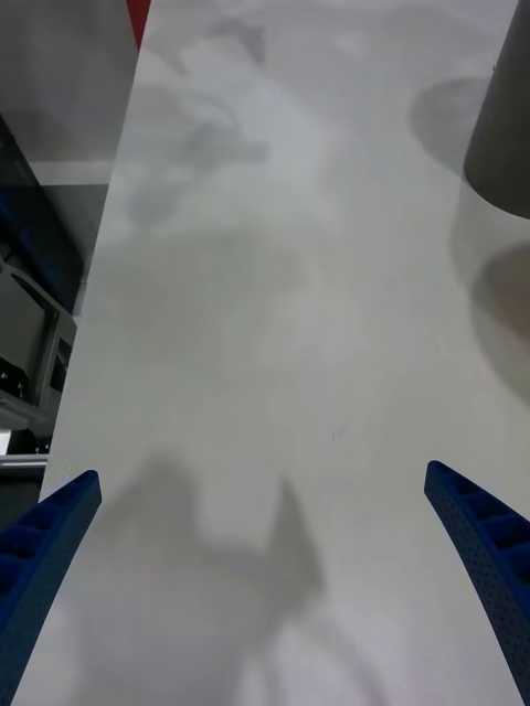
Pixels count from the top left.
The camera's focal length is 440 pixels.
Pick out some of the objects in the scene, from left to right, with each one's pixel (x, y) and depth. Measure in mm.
- black panel: [31, 225]; 1165 mm
- gray metal frame: [38, 413]; 566 mm
- red object: [138, 10]; 930 mm

